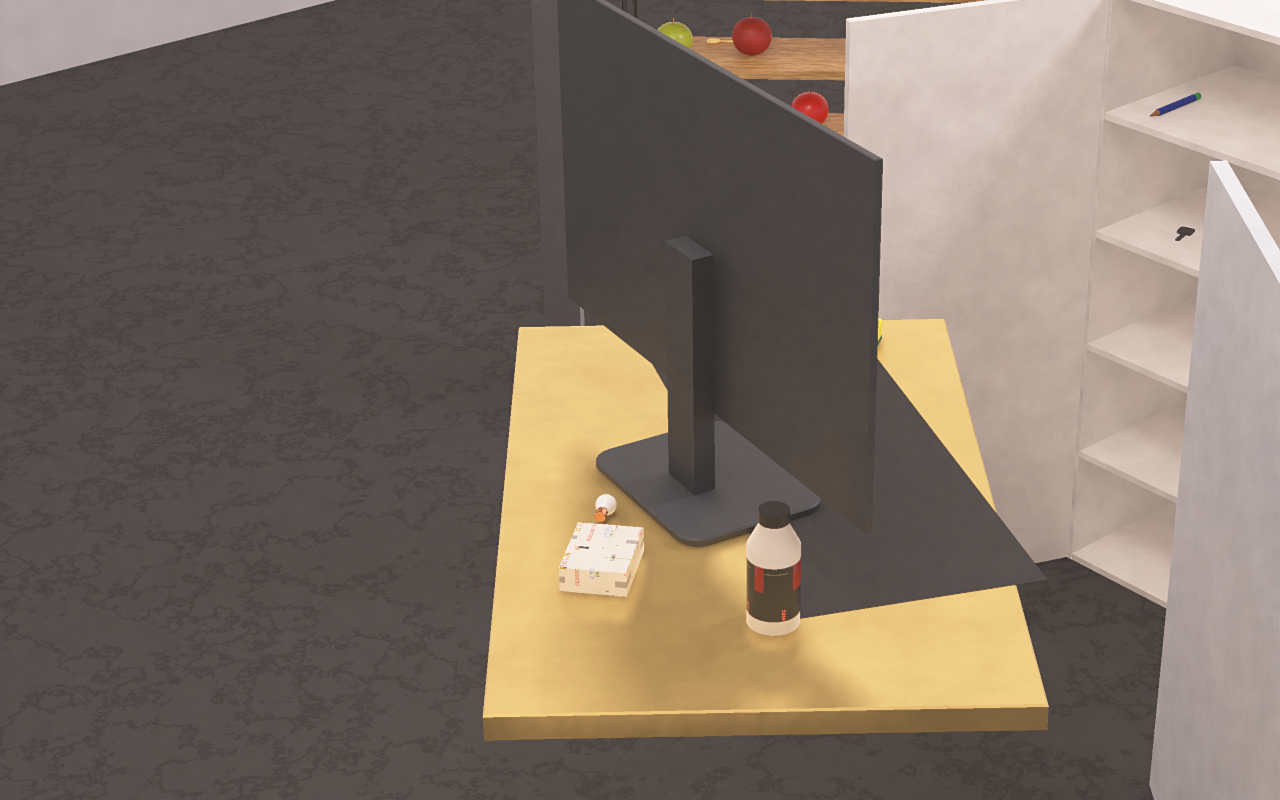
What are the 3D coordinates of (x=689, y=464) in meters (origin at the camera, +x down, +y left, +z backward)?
(0.067, -0.052, -2.503)

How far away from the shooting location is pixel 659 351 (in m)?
2.563

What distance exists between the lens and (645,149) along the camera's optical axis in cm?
247.7

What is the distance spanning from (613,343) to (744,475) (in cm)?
37.2

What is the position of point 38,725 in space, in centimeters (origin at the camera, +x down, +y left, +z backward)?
(46.3, 85.6, -341.0)

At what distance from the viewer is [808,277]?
7.353ft

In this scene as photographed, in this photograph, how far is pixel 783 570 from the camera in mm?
2258

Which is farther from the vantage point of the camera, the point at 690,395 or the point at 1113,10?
the point at 1113,10

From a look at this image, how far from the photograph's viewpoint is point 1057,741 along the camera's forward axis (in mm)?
3328

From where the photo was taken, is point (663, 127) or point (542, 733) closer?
point (542, 733)

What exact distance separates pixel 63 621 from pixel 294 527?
1.367ft

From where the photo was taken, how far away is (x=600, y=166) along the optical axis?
2582 mm

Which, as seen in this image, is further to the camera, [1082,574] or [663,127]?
[1082,574]

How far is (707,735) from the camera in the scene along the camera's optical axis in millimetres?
2195

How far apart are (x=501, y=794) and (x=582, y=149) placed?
3.392 ft

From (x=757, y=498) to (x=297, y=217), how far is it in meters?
2.696

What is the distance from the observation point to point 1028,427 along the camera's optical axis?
361.8 cm
